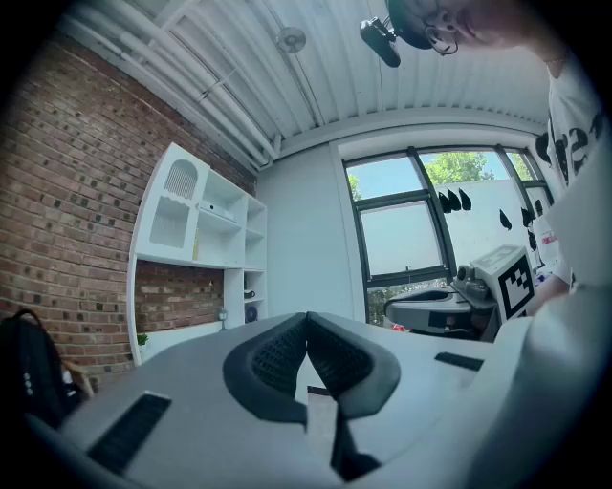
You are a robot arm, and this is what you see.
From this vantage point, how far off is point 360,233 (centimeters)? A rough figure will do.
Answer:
approx. 154 cm
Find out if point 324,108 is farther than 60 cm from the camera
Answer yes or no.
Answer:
yes
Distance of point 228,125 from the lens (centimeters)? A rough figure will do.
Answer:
approx. 110 cm
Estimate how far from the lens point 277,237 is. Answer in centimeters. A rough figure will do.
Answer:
approx. 157 cm
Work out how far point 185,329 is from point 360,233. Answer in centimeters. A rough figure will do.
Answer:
approx. 179 cm
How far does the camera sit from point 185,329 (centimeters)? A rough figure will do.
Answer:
approx. 75 cm
